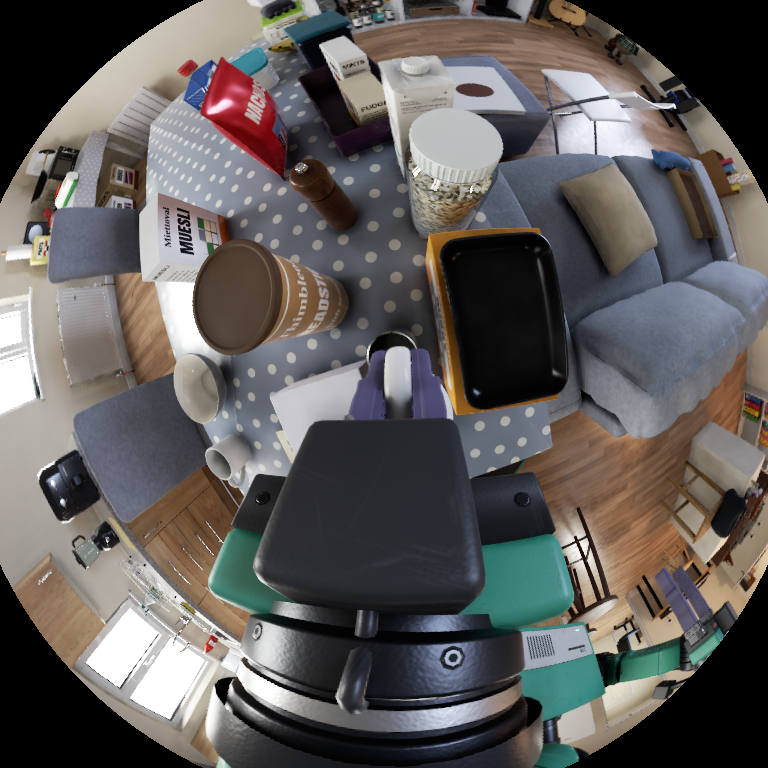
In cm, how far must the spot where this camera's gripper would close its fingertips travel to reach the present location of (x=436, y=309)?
19.6

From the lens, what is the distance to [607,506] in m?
1.235

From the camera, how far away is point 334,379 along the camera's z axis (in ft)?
1.115

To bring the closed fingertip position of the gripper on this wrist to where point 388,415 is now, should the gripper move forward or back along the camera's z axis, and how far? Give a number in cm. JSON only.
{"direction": "back", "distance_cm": 4.7}

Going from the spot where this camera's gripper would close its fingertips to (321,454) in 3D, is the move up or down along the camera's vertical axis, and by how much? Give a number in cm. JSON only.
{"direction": "down", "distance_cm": 2.8}

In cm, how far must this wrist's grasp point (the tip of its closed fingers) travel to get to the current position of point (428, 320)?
25.4

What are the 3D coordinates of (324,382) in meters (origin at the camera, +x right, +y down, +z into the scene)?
(-0.081, -0.002, 0.343)

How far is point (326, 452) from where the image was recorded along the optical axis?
0.144ft

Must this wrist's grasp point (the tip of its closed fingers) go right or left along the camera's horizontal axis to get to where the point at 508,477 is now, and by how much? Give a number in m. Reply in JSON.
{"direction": "right", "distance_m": 0.022}

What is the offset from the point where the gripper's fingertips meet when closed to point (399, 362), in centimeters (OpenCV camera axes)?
(-0.4, 0.5, -4.5)

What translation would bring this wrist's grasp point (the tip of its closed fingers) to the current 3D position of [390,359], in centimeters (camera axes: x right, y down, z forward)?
(-0.8, 0.3, -4.3)

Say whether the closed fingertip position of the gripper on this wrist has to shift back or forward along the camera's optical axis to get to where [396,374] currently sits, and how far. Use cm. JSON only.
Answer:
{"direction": "back", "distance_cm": 4.8}

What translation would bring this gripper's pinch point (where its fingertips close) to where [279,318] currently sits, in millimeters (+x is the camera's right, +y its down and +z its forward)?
(-101, -41, 35)

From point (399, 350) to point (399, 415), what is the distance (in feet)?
0.111

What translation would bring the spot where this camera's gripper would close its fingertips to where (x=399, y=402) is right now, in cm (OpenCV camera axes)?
(-0.4, 2.4, -5.0)

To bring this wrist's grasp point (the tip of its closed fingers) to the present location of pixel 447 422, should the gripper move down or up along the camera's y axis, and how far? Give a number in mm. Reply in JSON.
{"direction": "down", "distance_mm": 23}

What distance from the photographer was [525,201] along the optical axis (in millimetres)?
588

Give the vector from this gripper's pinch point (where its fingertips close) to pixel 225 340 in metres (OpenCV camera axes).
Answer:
(-0.152, -0.024, 0.028)
